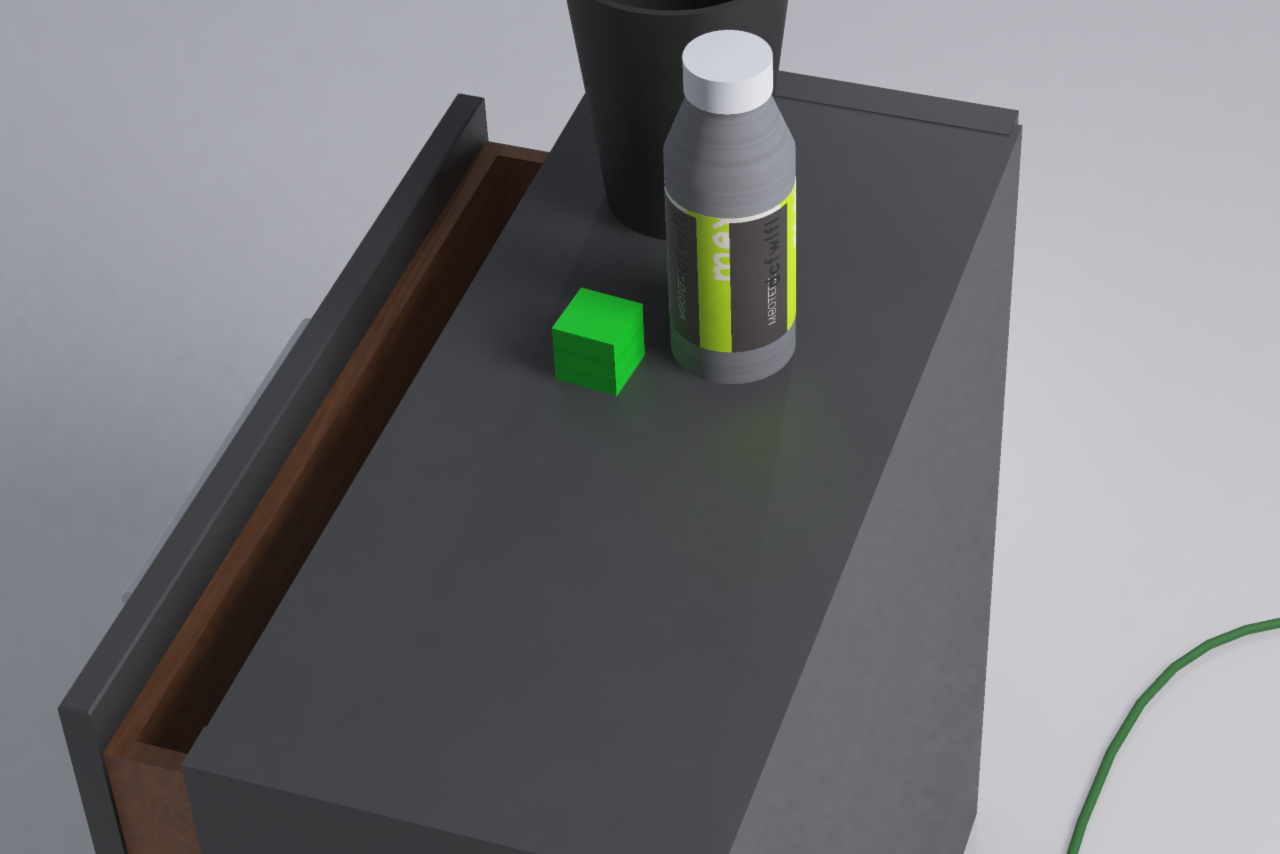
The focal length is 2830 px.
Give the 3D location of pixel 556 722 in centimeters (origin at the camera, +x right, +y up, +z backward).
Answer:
(-2.6, -9.3, -89.4)

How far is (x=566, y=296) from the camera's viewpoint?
104.9cm

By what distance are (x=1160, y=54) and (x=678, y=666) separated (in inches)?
41.86

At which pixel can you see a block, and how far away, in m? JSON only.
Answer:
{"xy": [598, 341], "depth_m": 0.993}

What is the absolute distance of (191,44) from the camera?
191.8 cm

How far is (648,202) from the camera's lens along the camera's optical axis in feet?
3.473

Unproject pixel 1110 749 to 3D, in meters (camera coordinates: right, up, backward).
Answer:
(0.236, -0.162, -1.421)

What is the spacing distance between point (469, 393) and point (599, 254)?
3.51 inches

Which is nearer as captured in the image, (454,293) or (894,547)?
(894,547)

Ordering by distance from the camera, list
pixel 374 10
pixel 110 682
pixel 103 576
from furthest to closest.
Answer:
pixel 374 10, pixel 103 576, pixel 110 682

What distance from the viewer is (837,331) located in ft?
3.374

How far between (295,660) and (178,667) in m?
0.072

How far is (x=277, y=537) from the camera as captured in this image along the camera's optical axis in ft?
3.390

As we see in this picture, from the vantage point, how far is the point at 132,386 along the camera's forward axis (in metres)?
1.660

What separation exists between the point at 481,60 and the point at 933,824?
0.794 m

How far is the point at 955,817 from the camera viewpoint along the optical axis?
1327 mm

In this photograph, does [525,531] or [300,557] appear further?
[300,557]

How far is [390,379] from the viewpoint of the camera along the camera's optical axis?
111.3 cm
